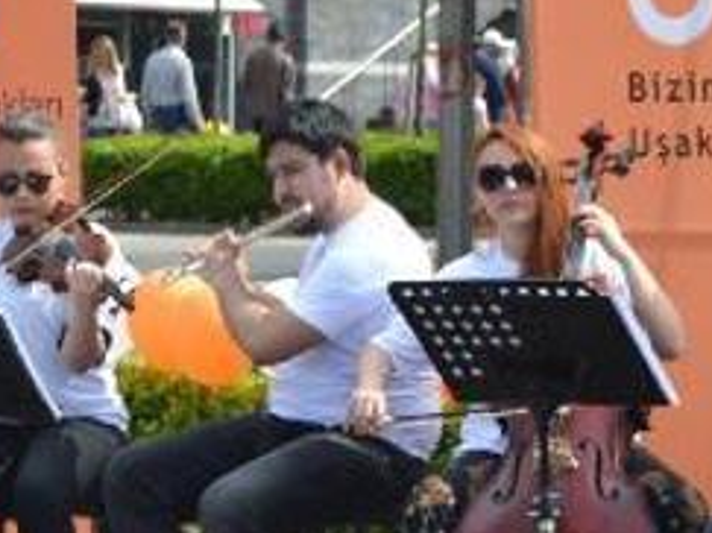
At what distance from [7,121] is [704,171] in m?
1.87

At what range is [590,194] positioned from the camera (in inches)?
365

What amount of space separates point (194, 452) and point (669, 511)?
1.32 meters

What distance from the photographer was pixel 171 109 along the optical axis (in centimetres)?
3371

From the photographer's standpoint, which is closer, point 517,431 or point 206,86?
point 517,431

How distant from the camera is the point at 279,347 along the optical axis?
9611 mm

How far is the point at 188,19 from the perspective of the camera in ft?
136

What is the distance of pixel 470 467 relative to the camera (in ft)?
31.0

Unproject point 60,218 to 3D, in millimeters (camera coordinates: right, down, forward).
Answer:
(-783, -128, 10164)

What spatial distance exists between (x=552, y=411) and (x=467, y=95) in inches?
417

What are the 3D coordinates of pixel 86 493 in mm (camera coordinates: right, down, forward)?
(-706, 595, 10051)

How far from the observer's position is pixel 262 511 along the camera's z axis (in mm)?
9559

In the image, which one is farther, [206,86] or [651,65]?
[206,86]

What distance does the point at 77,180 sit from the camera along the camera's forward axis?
11316 millimetres

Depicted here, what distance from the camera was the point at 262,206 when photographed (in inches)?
1166

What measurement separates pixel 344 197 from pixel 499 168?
572mm

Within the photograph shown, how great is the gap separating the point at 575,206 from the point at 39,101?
2.91m

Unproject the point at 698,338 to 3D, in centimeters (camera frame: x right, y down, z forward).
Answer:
(92, 19, 1031)

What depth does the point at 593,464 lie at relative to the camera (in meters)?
8.96

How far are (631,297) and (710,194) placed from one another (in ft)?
3.64
